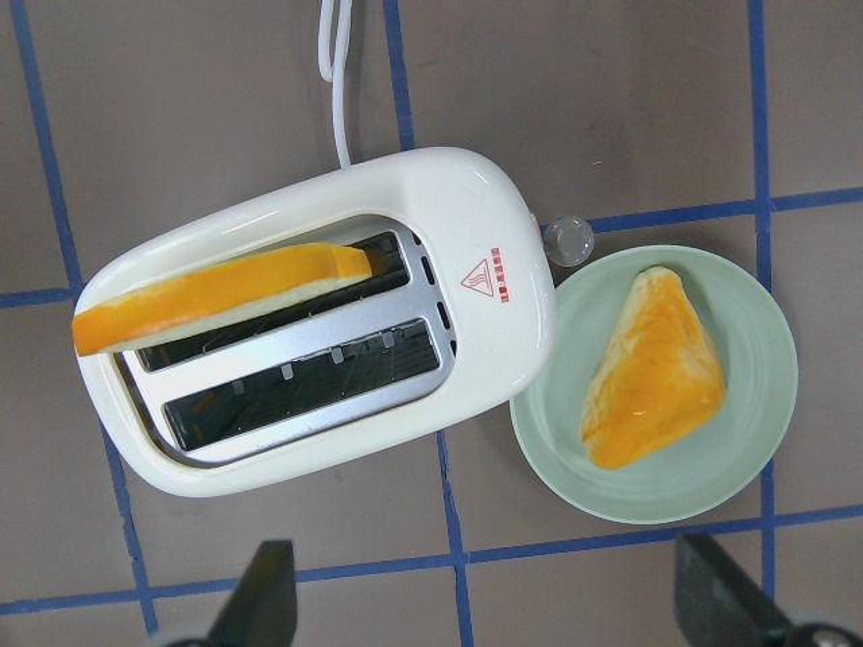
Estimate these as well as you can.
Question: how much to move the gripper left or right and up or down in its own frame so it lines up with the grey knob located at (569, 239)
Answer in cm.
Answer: Go 5.2 cm right and 8.2 cm up.

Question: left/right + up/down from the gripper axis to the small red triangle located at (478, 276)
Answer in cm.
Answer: Go 0.7 cm right and 6.5 cm up.

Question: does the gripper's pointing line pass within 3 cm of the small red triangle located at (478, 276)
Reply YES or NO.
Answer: NO

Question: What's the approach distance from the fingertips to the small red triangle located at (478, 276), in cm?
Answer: 12.5 cm along the approach axis.

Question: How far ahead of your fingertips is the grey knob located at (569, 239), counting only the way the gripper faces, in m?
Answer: Approx. 0.150 m.

